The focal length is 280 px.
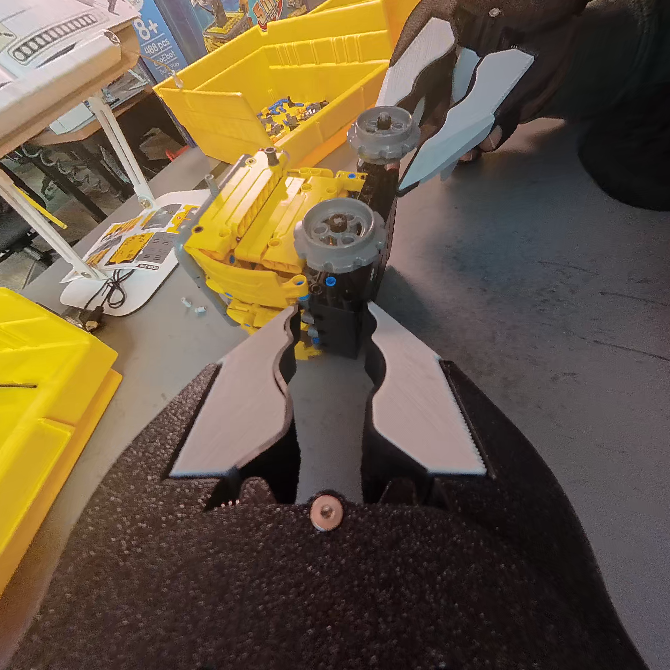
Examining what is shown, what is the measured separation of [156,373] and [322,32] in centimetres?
49.5

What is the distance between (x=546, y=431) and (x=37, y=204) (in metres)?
2.291

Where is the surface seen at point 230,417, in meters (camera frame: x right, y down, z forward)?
(-0.028, 0.022, 0.075)

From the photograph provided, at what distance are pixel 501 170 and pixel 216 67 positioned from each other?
0.490m

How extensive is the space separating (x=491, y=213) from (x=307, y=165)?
23.3cm

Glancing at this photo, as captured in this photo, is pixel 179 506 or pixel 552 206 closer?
pixel 179 506

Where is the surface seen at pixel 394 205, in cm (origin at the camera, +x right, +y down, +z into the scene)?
(3.5, -7.6, 16.5)

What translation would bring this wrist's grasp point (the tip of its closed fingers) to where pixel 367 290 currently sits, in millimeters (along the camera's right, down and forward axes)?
(17, -9, -5)

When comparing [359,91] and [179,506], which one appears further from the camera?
[359,91]

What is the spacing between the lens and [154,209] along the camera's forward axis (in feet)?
1.341

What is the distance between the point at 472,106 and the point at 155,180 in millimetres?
547

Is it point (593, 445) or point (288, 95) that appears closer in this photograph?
point (593, 445)

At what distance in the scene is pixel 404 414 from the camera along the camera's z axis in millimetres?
77

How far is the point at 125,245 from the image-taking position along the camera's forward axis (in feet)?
1.195

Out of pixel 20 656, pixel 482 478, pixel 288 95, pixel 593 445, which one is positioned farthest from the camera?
pixel 288 95

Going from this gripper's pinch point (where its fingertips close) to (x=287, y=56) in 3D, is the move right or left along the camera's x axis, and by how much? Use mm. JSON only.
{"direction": "left", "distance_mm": 78}

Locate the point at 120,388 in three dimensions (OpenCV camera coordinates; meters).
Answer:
(-0.189, 0.047, 0.248)

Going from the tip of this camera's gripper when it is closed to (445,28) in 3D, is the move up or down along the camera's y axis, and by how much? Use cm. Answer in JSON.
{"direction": "up", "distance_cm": 17.3}

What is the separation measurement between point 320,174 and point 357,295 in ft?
0.303

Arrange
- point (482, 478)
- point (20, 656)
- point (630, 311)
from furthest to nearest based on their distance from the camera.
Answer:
point (630, 311)
point (482, 478)
point (20, 656)

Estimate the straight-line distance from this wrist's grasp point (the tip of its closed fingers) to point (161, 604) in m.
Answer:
0.126

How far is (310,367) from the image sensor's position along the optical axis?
20.6cm

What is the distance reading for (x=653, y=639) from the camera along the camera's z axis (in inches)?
4.02

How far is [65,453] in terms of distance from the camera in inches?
8.00

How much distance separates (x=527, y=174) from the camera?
0.250m

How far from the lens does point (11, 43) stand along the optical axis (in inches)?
8.69

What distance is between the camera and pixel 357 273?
13.3 cm
